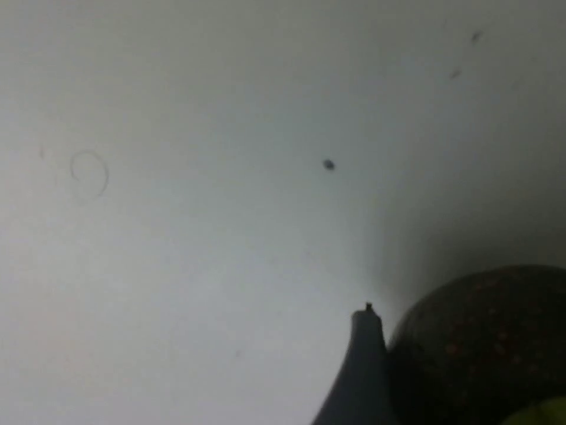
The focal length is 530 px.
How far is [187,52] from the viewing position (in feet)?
0.433

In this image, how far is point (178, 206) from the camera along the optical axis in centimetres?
14.6

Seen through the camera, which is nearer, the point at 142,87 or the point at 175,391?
the point at 142,87

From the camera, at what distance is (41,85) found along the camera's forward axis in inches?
5.59

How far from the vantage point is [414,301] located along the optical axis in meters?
0.141

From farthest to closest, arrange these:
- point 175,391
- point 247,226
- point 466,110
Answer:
point 175,391
point 247,226
point 466,110

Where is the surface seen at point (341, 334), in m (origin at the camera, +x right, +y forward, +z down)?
(0.016, 0.149, 0.034)

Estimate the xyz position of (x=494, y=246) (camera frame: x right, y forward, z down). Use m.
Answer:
(0.053, 0.132, 0.009)

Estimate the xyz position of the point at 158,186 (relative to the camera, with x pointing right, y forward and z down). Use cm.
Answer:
(-3.3, 14.5, -0.7)

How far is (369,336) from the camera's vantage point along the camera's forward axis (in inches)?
3.87

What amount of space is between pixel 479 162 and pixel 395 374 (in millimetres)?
55

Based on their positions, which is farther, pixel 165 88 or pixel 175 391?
pixel 175 391

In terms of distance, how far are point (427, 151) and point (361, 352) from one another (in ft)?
0.186

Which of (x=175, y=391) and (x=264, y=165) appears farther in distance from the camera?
(x=175, y=391)

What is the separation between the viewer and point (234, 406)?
0.165 m

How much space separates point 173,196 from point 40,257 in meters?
0.047

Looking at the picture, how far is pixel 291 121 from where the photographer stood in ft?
0.434

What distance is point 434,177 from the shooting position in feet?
0.425

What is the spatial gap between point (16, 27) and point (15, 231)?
0.185ft

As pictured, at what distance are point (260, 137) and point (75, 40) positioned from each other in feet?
0.167

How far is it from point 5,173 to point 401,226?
0.109 metres

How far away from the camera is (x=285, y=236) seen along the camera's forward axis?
14.3 cm

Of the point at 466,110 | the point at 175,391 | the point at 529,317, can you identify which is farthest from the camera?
the point at 175,391
